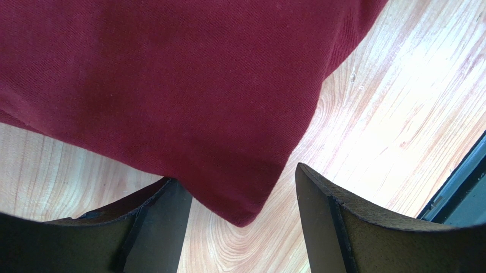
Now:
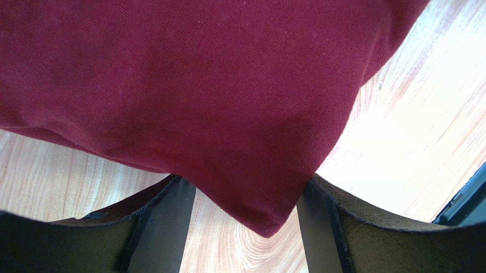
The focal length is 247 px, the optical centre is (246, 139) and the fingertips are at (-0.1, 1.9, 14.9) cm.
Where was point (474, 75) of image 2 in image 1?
[445, 70]
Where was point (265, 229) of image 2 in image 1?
[238, 218]
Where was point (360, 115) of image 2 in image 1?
[335, 106]
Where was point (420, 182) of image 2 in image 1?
[398, 180]
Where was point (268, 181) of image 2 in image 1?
[236, 167]
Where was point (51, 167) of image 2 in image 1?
[1, 151]
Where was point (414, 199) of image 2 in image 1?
[392, 199]
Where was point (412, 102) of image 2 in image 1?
[386, 95]
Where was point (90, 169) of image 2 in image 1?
[47, 154]
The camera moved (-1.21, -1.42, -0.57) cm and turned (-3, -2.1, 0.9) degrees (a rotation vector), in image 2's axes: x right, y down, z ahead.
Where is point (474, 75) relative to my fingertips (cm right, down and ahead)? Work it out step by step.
Match in image 1: (445, 70)
Lens distortion: small
Corrected for the turn = (445, 70) rotated by (3, 2.1, -0.9) degrees = (463, 50)
Shift in y = 50 - 75 = -25 px
Pixels from centre = 50 - 139 = -89 px
Depth = (focal length * move down - pixels from centre * move ahead) / shift = (247 * (-1.42) - (-89) * (-0.57)) / (-25) = (-350.74 - 50.73) / (-25) = -401.47 / (-25) = 16.1 cm
Right of the camera = (x - centre x) * depth / focal length = (474 - 246) * 16.1 / 247 = 14.9 cm
Down from the camera = (y - centre y) * depth / focal length = (75 - 139) * 16.1 / 247 = -4.2 cm
Offset = (right, down, depth) - fingertips = (14.9, -4.2, 16.1) - (-0.1, 1.9, 14.9) = (15.0, -6.1, 1.2) cm
Between the fingers? no
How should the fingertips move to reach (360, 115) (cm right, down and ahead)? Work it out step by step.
Match in image 1: (335, 106)
Lens distortion: small
Corrected for the turn = (335, 106) rotated by (3, 2.1, -0.9) degrees = (346, 91)
Shift in y = 91 - 115 = -24 px
Pixels from centre = 91 - 139 = -48 px
Depth = (focal length * move down - pixels from centre * move ahead) / shift = (247 * (-1.42) - (-48) * (-0.57)) / (-24) = (-350.74 - 27.36) / (-24) = -378.1 / (-24) = 15.8 cm
Right of the camera = (x - centre x) * depth / focal length = (360 - 246) * 15.8 / 247 = 7.3 cm
Down from the camera = (y - centre y) * depth / focal length = (115 - 139) * 15.8 / 247 = -1.5 cm
Offset = (right, down, depth) - fingertips = (7.3, -1.5, 15.8) - (-0.1, 1.9, 14.9) = (7.4, -3.4, 0.9) cm
Between the fingers? no
